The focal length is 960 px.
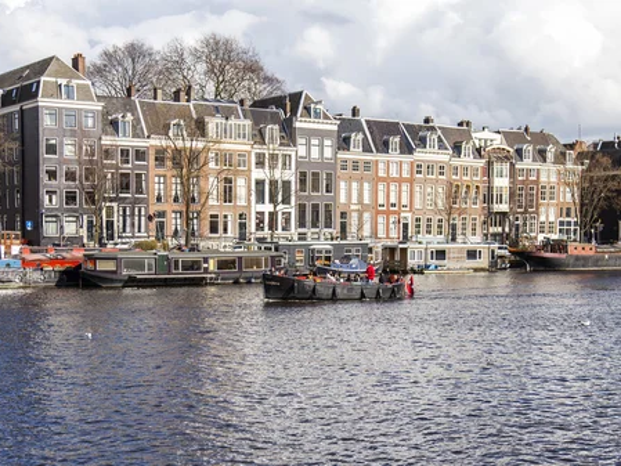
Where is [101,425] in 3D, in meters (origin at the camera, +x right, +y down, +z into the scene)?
(-6.67, 6.14, 30.75)

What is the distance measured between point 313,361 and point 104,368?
9.00 meters

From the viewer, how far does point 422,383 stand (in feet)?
123

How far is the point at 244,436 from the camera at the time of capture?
2976 cm

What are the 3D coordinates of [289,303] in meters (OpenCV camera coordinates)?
(-1.40, 4.77, 65.24)

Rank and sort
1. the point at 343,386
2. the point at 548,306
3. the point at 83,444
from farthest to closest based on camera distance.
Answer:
the point at 548,306 → the point at 343,386 → the point at 83,444

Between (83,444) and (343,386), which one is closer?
(83,444)

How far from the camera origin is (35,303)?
62380mm

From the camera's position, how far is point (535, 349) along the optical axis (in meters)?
46.7

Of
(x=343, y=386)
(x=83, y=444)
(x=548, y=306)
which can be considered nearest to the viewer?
(x=83, y=444)

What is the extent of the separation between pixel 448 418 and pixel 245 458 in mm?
7945

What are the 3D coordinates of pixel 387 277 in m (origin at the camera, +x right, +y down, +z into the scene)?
(5.78, 3.30, 71.97)

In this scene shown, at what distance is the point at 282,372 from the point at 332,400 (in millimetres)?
5329

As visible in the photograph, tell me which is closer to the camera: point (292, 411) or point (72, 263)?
point (292, 411)

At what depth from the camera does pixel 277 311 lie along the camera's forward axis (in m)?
60.3

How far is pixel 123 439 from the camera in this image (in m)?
29.2

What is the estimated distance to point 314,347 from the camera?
46158mm

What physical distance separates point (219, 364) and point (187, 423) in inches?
394

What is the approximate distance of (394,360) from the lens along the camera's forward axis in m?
42.9

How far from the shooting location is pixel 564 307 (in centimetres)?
6596

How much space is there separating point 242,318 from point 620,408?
2705 cm

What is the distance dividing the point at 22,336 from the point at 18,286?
27.6m

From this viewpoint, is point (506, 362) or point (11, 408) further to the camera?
point (506, 362)
